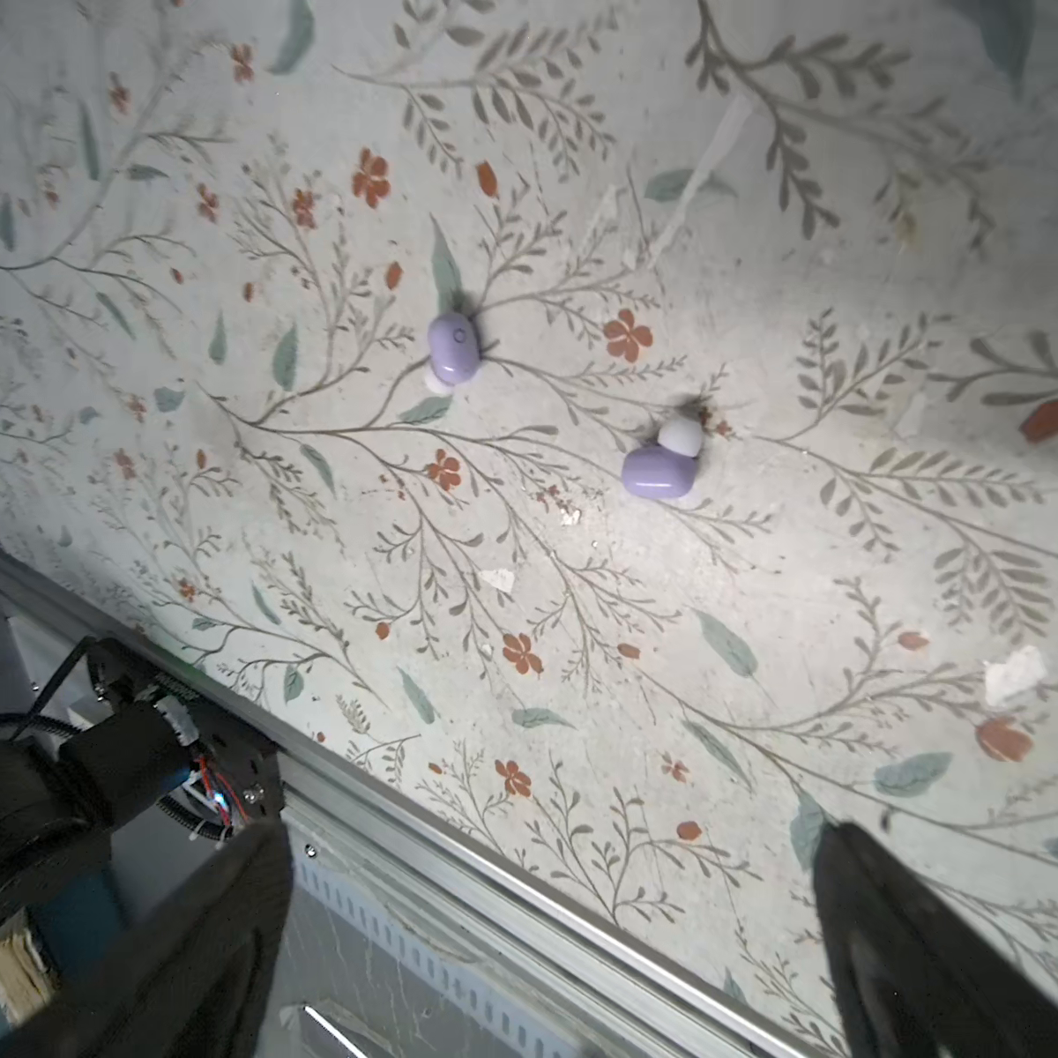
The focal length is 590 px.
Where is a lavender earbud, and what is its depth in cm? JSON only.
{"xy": [658, 472], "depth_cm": 16.8}
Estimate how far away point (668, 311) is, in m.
0.166
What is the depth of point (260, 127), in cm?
21.9
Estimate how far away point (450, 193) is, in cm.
18.8
